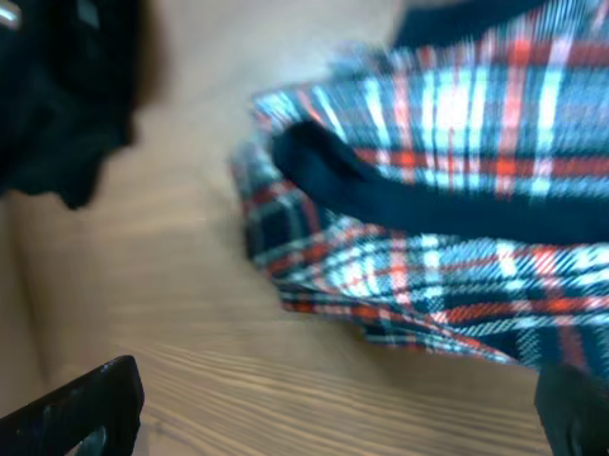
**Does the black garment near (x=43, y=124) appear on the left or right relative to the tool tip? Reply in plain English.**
Left, as far as I can tell.

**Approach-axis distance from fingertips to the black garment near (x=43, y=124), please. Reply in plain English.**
Approx. 32cm.

